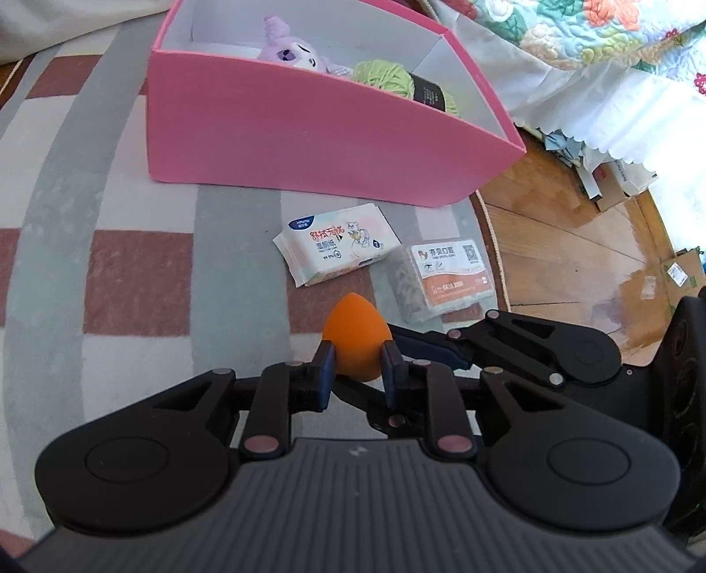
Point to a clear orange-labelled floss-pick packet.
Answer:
[446, 277]

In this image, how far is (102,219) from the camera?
169 mm

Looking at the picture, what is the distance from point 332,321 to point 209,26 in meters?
0.33

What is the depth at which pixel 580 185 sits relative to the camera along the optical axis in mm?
698

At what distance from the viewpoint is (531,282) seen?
0.39 metres

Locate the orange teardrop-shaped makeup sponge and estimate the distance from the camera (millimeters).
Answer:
(355, 341), 155 millimeters

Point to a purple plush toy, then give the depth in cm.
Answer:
(291,55), 22.3 cm

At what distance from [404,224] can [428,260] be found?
6.3cm

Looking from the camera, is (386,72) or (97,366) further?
(386,72)

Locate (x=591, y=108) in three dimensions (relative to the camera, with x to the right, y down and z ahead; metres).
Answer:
(0.470, -0.325, 0.467)

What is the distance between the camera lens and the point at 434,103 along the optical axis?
28.5cm

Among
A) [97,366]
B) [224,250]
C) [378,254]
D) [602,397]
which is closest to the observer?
[602,397]

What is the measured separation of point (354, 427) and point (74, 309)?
196 millimetres

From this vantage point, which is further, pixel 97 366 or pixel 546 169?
pixel 546 169

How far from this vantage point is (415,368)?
10.6 centimetres

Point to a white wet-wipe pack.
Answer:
(337, 248)

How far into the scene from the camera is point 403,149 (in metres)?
0.22

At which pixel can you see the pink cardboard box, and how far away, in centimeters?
[308, 146], 20.2 centimeters

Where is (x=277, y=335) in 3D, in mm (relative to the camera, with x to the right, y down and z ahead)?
(-50, 41, 204)

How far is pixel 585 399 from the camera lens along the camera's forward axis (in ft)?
0.40

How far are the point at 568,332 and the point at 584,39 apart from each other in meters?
0.43

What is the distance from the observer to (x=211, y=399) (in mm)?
75
